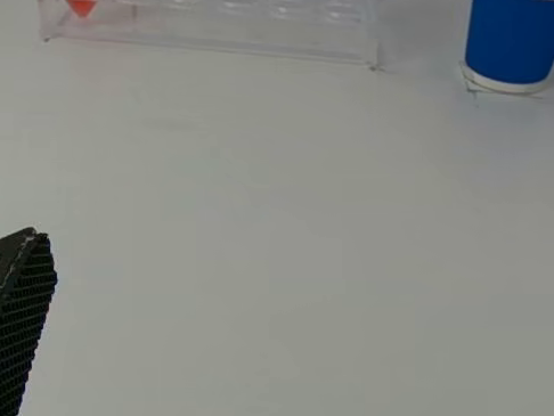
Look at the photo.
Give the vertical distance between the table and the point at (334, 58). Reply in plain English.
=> Measured up from the table, the point at (334, 58) is at 0.000 metres.
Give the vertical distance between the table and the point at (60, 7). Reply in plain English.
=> The point at (60, 7) is 0.018 metres above the table.
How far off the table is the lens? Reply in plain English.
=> The camera is 0.214 metres above the table.
